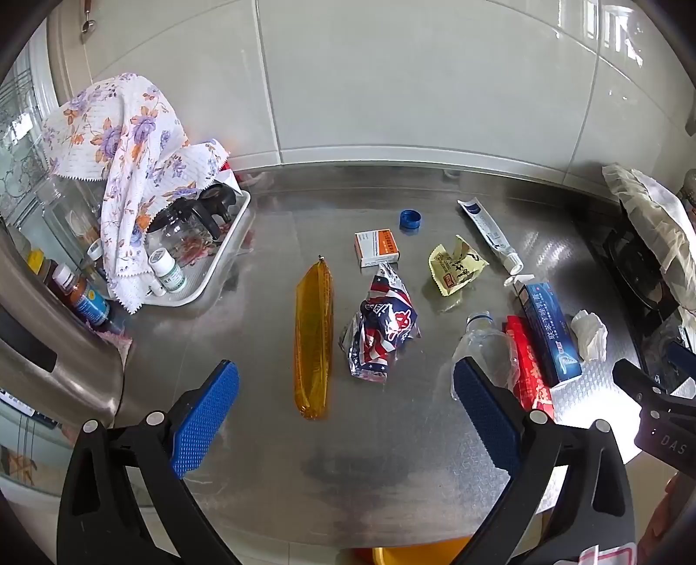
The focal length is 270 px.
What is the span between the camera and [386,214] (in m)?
0.414

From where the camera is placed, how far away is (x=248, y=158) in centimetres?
43.0

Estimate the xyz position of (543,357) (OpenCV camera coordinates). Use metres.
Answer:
(0.226, 0.082, 0.240)

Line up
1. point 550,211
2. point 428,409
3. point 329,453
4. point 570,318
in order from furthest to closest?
1. point 550,211
2. point 570,318
3. point 428,409
4. point 329,453

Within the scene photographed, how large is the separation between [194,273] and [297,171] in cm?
25.1

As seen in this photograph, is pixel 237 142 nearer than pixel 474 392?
No

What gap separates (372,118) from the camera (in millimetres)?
371

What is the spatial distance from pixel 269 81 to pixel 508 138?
1.369 ft

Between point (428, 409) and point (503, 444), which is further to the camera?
point (428, 409)

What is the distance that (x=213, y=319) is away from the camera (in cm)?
30.5

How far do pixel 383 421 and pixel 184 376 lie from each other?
22.6cm

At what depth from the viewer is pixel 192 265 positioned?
1.174 ft

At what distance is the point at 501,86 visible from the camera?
289 millimetres

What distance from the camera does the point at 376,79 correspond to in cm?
31.5

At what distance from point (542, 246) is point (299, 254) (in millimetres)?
397

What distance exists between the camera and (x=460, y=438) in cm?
20.8

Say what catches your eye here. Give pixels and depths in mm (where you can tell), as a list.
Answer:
- tray (226, 257): 372 mm
- floral cloth (126, 165)
- orange sleeve (313, 339): 267 mm
- crumpled flag wrapper (385, 326): 230 mm

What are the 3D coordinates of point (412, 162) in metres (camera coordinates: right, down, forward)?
(0.114, -0.217, 0.427)
